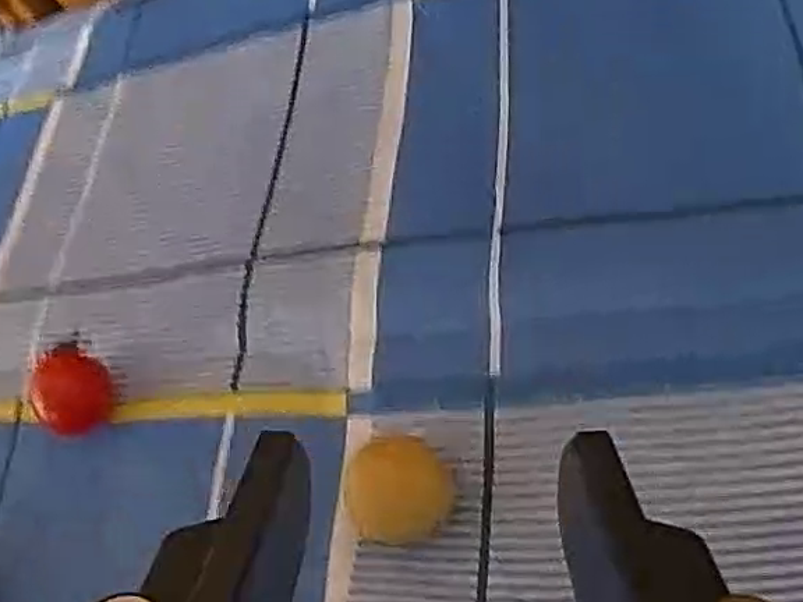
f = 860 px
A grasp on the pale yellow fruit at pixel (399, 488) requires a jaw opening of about 3cm.
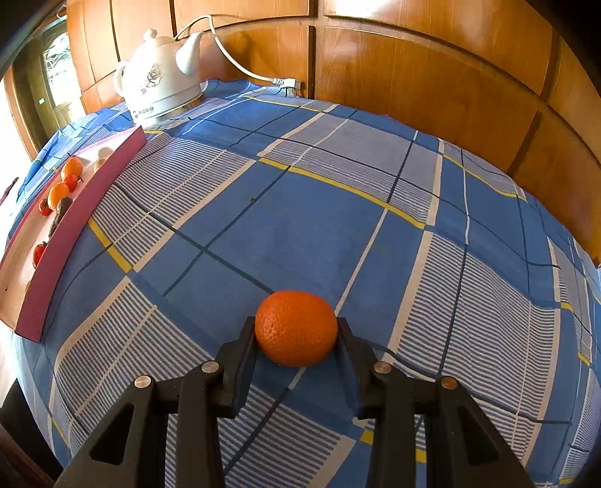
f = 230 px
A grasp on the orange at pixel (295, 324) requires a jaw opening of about 4cm.
